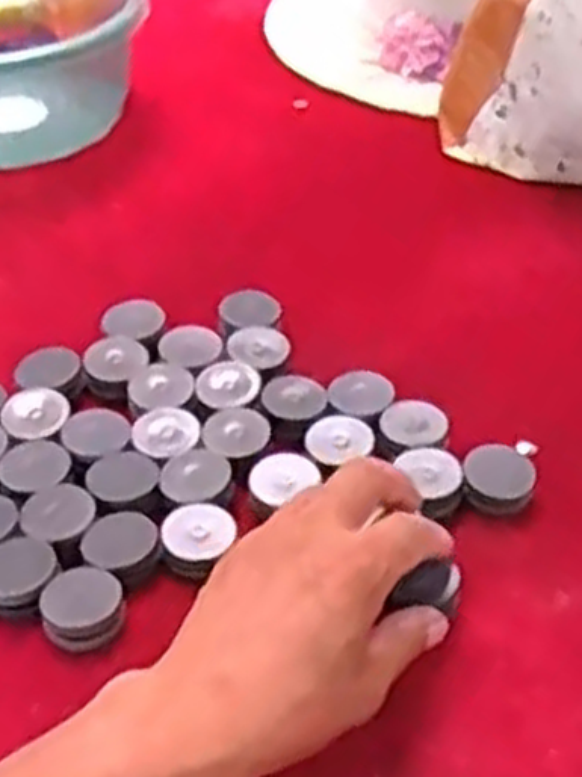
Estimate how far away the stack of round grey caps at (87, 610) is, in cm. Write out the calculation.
Edge pixels: (82, 566), (82, 653)
Real size ≈ 3.7 cm
Apparent size = 653 − 566 = 87 px
Focal length ≈ 1130 px
Distance from the camera = focal length × real size / apparent size = 1130 × 3.7 / 87 = 48.1 cm
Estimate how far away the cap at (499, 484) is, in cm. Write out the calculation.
Edge pixels: (463, 479), (537, 479)
Real size ≈ 3.5 cm
Apparent size = 537 − 463 = 74 px
Distance from the camera = focal length × real size / apparent size = 1130 × 3.5 / 74 = 53.4 cm
